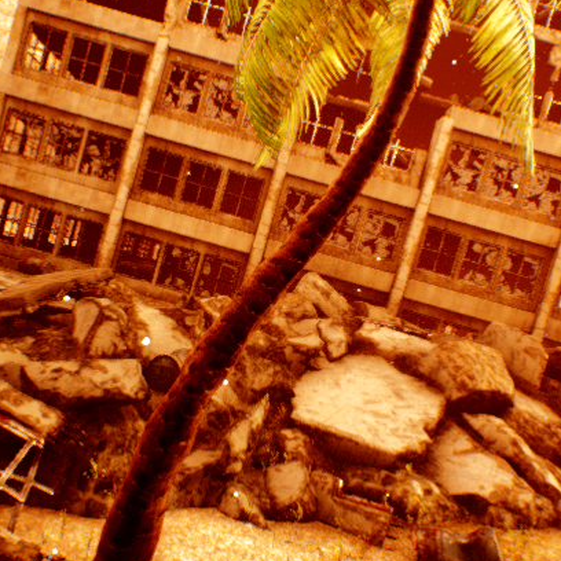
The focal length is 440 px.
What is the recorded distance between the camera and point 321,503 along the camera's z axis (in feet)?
19.7

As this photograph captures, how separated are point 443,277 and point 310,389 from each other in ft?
29.2

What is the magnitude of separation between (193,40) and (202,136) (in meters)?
3.25

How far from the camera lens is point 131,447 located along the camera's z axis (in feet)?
17.4

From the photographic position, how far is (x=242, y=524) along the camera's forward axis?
16.5ft

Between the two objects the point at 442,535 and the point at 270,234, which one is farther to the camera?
the point at 270,234

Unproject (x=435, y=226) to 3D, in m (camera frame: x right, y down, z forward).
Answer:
(5.28, -1.85, 15.64)

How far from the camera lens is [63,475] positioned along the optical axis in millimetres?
4612

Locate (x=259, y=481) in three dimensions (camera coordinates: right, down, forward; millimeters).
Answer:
(-317, 2847, 6123)

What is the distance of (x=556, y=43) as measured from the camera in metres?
15.8

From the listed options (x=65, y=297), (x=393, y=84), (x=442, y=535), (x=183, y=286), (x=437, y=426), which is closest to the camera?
(x=393, y=84)

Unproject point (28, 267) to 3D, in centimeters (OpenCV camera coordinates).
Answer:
(-853, -43, 1431)

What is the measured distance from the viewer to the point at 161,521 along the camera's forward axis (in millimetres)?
3102

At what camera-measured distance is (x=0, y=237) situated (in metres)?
16.6

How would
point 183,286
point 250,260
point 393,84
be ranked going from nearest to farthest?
1. point 393,84
2. point 250,260
3. point 183,286

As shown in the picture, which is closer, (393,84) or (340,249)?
(393,84)

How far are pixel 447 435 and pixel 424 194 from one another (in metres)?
9.38

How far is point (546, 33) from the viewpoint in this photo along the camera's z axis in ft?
51.6

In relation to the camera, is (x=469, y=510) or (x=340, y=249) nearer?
(x=469, y=510)

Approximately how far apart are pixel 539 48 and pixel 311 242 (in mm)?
22132

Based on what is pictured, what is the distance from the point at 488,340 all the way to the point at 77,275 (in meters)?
10.1

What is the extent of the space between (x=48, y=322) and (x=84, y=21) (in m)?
11.8

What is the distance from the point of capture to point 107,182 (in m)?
15.1
